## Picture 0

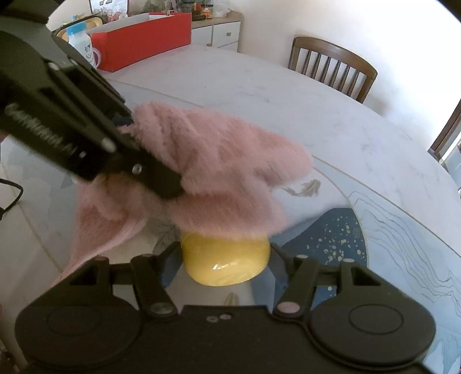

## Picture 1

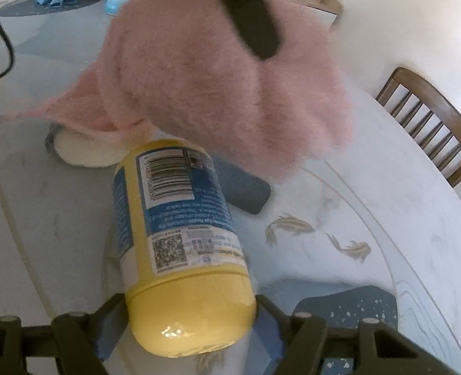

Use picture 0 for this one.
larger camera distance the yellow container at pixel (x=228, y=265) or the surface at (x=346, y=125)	the surface at (x=346, y=125)
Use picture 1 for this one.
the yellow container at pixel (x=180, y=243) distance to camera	12.1 cm
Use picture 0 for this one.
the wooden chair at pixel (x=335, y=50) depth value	74.8 cm
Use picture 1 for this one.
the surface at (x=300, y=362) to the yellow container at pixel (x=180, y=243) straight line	7.0 cm
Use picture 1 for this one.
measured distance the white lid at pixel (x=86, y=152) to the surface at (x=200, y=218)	12.3 cm
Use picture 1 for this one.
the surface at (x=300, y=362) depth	6.5 cm
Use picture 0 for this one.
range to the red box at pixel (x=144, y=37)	40.5 cm
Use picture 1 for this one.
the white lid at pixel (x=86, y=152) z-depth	20.5 cm
